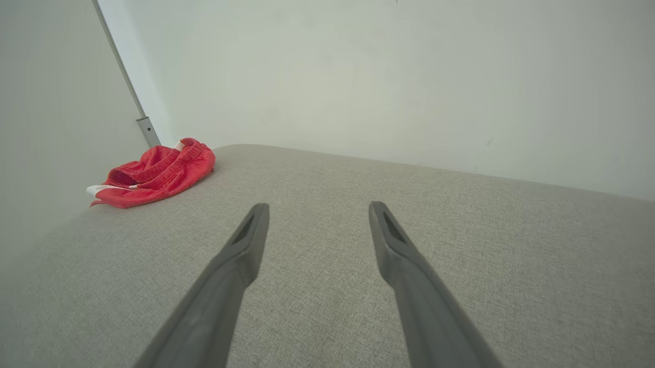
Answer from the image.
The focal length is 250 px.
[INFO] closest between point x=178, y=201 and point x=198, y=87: Point x=178, y=201.
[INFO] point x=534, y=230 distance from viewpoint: 22.6 cm.
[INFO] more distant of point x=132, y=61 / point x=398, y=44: Point x=132, y=61.
